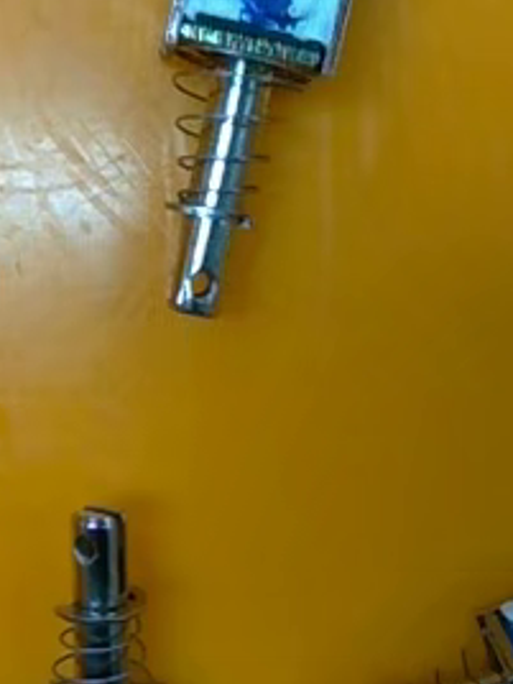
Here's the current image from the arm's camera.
* **Euclidean the point at 486,567–the point at 208,185 (cm):** 5.1
* **lens-to-point at 131,618 distance (cm):** 10.6
* **Distance (the point at 105,169, the point at 131,618) (cm):** 4.8
* **the point at 486,567 depth value (cm):** 11.0
* **the point at 368,90 depth (cm):** 10.5
* **viewer distance to the point at 208,185 (cm):** 9.6
* **the point at 90,550 distance from the point at 368,90 (cm):** 5.5
* **distance camera to the point at 90,550 (cm):** 10.2
